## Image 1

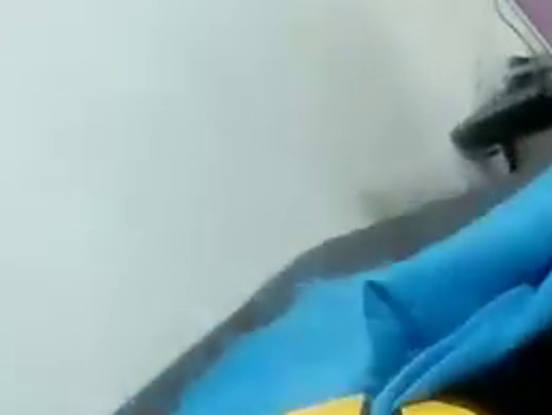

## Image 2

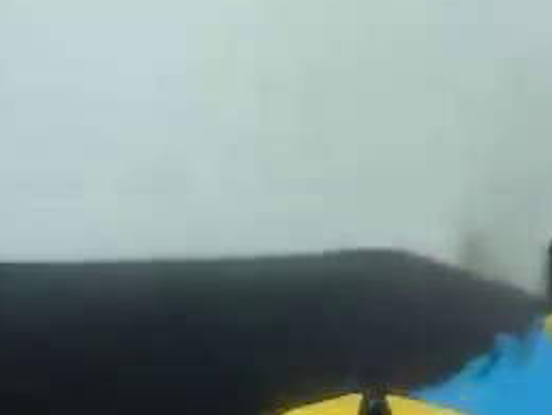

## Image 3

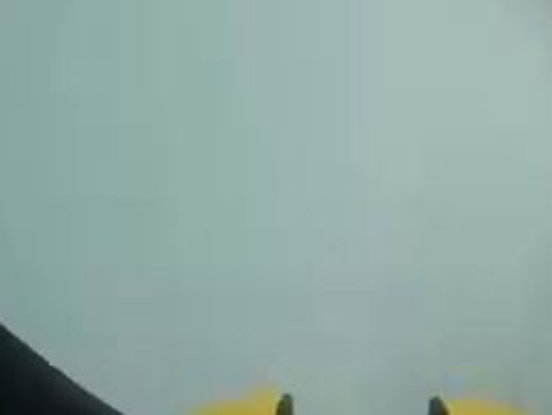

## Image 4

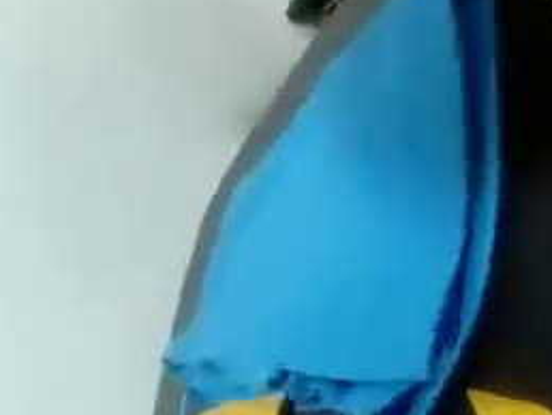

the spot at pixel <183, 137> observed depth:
95 centimeters
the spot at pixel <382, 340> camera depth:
14 centimeters
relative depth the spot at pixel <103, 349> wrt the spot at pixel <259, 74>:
-46 centimeters
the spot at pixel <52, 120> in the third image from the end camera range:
40 centimeters
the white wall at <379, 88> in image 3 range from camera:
68 centimeters
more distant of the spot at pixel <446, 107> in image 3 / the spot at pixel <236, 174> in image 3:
The spot at pixel <446, 107> in image 3
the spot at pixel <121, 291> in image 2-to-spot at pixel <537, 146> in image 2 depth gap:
54 centimeters
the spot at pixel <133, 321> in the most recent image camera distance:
73 centimeters
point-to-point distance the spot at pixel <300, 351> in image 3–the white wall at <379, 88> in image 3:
41 centimeters
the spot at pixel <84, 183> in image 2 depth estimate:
44 centimeters
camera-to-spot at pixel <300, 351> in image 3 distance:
58 centimeters
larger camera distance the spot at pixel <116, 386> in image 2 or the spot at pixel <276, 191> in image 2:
The spot at pixel <276, 191> in image 2
